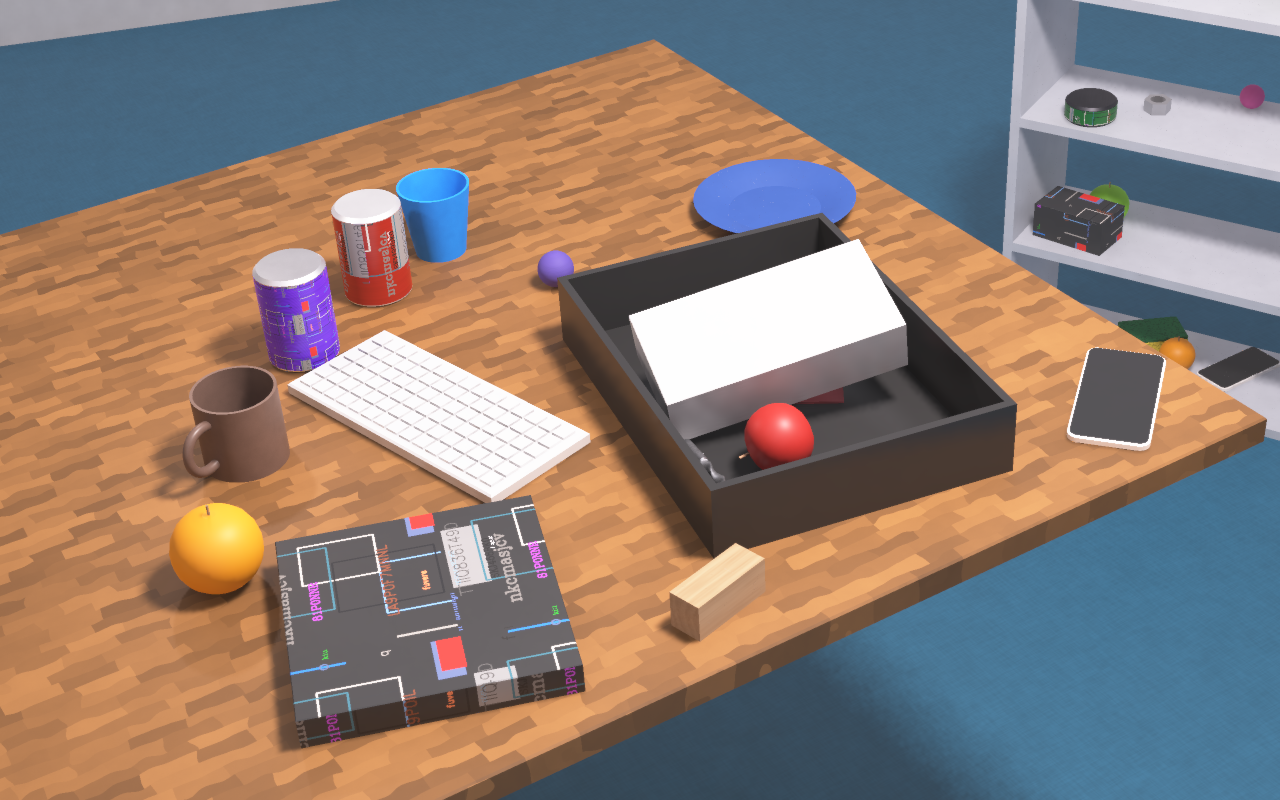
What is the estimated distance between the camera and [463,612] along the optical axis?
158.2 centimetres

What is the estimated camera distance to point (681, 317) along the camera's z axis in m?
1.816

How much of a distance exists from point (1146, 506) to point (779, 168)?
3.799 ft

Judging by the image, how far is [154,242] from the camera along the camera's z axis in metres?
2.206

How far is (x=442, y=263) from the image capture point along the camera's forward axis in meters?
2.128

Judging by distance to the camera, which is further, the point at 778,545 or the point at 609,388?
the point at 609,388

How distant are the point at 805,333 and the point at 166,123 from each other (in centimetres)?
305.1

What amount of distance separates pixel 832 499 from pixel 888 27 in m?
3.223

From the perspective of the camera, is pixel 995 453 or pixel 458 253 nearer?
pixel 995 453

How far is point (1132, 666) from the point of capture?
9.102 feet

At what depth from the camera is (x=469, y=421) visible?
6.026 feet

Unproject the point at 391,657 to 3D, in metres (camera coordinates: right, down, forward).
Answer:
(-0.202, 0.209, 1.541)

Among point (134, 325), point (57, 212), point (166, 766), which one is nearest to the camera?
point (166, 766)

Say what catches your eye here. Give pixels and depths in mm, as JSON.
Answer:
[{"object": "cup", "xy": [436, 212], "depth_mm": 2083}, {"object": "keyboard", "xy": [439, 416], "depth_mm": 1847}]

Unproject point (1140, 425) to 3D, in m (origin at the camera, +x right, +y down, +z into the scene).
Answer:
(0.470, 0.024, 1.784)

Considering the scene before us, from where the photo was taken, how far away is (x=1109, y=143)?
3.099 meters

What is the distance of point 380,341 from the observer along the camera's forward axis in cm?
196.7

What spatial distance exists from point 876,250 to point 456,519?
0.649 metres
